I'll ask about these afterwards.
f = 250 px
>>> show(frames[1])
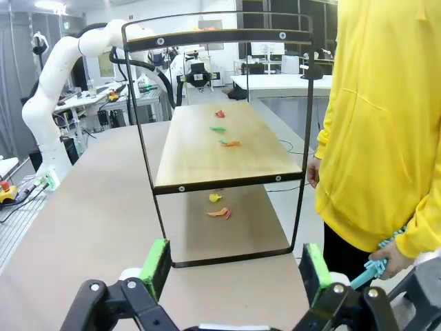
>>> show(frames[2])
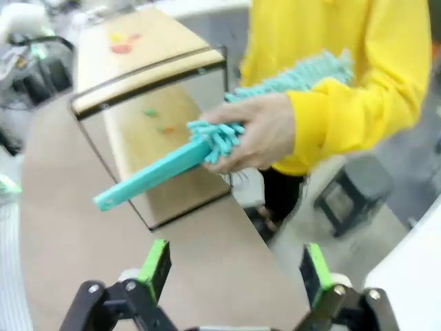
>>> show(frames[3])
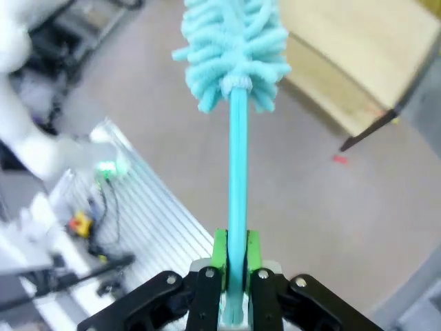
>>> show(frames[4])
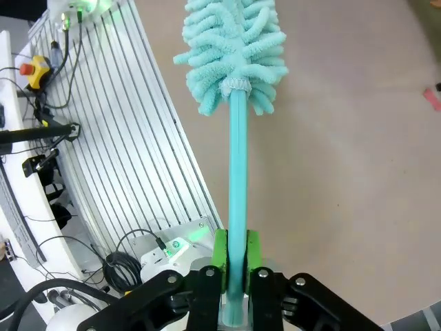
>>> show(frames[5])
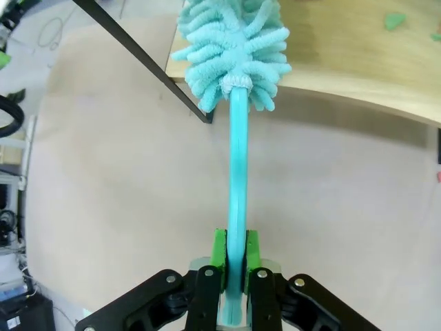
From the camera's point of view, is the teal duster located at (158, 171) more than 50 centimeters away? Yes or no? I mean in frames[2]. no
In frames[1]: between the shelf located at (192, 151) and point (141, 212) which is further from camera point (141, 212)
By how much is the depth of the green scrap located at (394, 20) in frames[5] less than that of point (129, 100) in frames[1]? 200.9 centimeters
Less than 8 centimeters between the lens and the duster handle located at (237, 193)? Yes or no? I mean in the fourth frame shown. no
